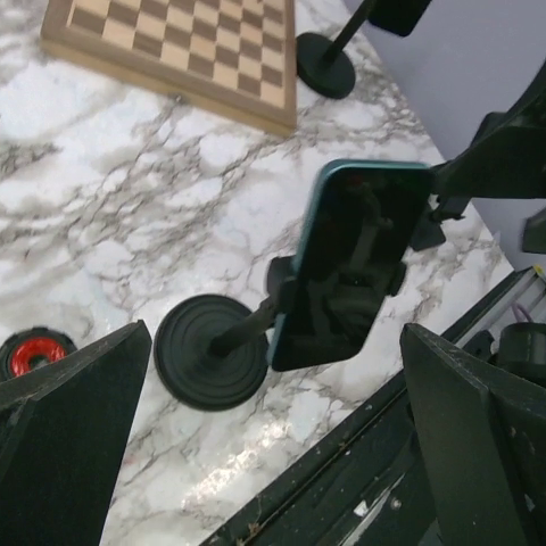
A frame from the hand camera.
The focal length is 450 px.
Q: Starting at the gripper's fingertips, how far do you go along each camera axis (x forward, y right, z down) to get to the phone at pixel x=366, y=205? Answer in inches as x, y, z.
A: (2.9, 1.7, -2.2)
